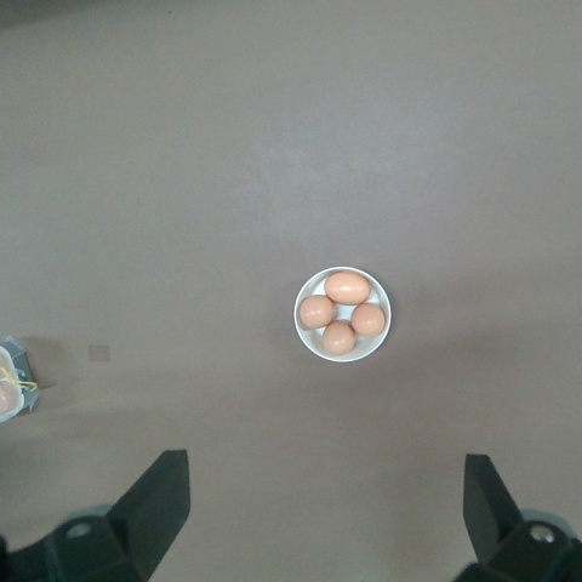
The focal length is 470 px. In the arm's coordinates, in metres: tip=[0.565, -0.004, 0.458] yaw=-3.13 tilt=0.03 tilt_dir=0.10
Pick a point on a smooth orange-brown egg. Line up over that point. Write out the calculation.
Smooth orange-brown egg: at (367, 318)
Spot straight below the gripper: (360, 301)
Gap right in the image ≈ 0.010 m
Gap up in the image ≈ -0.020 m
Image right, in the arm's axes = (cos(yaw), sin(yaw)) = (cos(-3.13), sin(-3.13)) = (-1.000, -0.012)
Image up, in the arm's axes = (-sin(yaw), cos(yaw)) = (0.012, -1.000)
Move = gap right × image right + gap up × image up = 0.010 × (-1.000, -0.012) + (-0.020) × (0.012, -1.000) = (-0.010, 0.020) m
Goal = tip + move = (0.565, -0.004) + (-0.010, 0.020) = (0.555, 0.016) m
Distance to move = √((-0.010)² + 0.020²) = 0.022 m
Lined up already (within 0.02 m)? 0.022 ≥ 0.02, so no
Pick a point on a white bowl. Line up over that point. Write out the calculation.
White bowl: at (365, 346)
Spot straight below the gripper: (360, 301)
Gap right in the image ≈ 0.006 m
Gap up in the image ≈ -0.057 m
Image right, in the arm's axes = (cos(yaw), sin(yaw)) = (cos(-3.13), sin(-3.13)) = (-1.000, -0.012)
Image up, in the arm's axes = (-sin(yaw), cos(yaw)) = (0.012, -1.000)
Move = gap right × image right + gap up × image up = 0.006 × (-1.000, -0.012) + (-0.057) × (0.012, -1.000) = (-0.007, 0.057) m
Goal = tip + move = (0.565, -0.004) + (-0.007, 0.057) = (0.558, 0.053) m
Distance to move = √((-0.007)² + 0.057²) = 0.057 m
Lined up already (within 0.02 m)? 0.057 ≥ 0.02, so no
